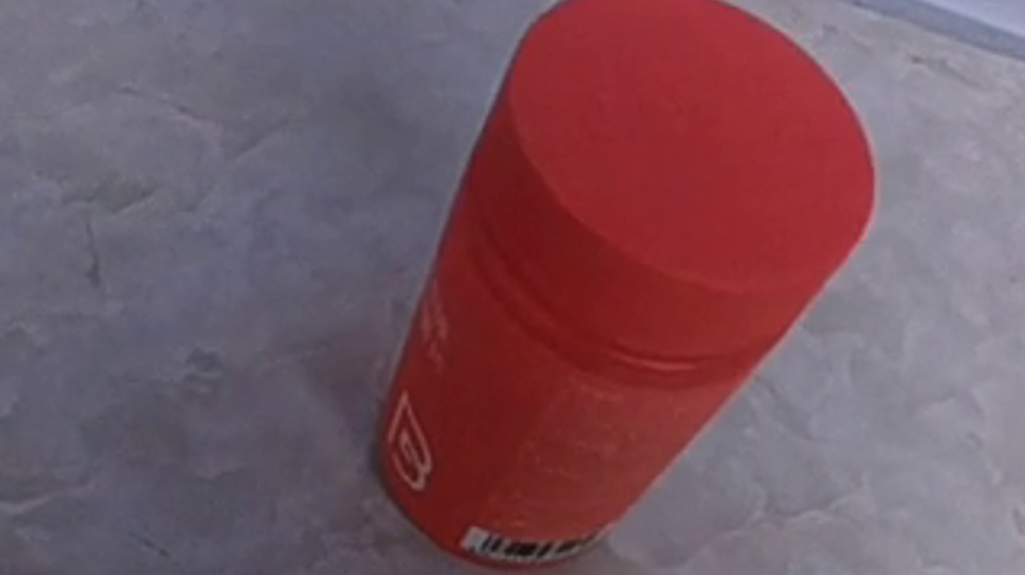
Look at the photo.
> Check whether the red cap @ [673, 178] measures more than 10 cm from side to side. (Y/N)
N
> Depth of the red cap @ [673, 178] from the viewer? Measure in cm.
13.8 cm
